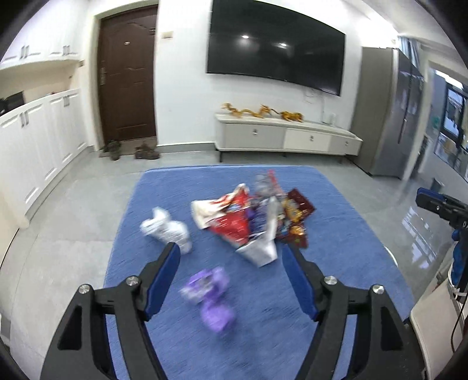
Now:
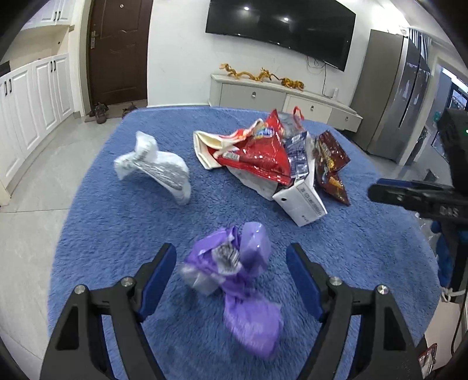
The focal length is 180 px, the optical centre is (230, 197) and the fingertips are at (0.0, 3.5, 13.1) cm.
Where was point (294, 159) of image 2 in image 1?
[258, 221]
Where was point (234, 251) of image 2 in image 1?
[208, 283]
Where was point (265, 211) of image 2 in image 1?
[236, 257]
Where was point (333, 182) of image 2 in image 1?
[295, 231]
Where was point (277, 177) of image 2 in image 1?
[240, 239]
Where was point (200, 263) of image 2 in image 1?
[192, 287]
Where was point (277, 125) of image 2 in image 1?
[245, 199]
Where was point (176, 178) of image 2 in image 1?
[180, 240]
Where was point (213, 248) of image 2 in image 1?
[198, 281]
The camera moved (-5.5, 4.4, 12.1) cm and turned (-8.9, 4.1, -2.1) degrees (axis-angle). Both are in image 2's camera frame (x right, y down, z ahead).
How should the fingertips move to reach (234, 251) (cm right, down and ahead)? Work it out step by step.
In image 1: (208, 283)
Lens distortion: too large to triangulate
Depth ≈ 11.5 cm
Right of the camera ≈ 0.2 cm
Down from the camera ≈ 3.6 cm
From the fingertips = (right, down, depth) - fingertips = (0.2, 3.6, 11.5) - (0.0, 3.5, 13.1) = (0.2, 0.1, -1.6) cm
Is that point where the fingertips would close? yes
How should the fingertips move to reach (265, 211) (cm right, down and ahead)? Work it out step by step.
In image 1: (236, 257)
Lens distortion: small
Without the rotation = (236, 257) rotated by (8.9, -4.1, 2.1) degrees = (221, 227)
Shift in x = 221 - 265 = -44 px
Pixels from centre = 221 - 230 = -9 px
Depth = (focal length · move right - pixels from centre · move ahead) / shift = (180 · (-5.5) - (-9) · 12.1) / (-44) = (-990 - (-108.9)) / (-44) = -881.1 / (-44) = 20.0 cm
Right of the camera = (x - centre x) · depth / focal length = (265 - 230) · 20.0 / 180 = 3.9 cm
Down from the camera = (y - centre y) · depth / focal length = (211 - 197) · 20.0 / 180 = 1.6 cm
From the fingertips = (right, down, depth) - fingertips = (3.9, 1.6, 20.0) - (0.0, 3.5, 13.1) = (3.9, -1.9, 6.9) cm
Is that point where the fingertips would close? no
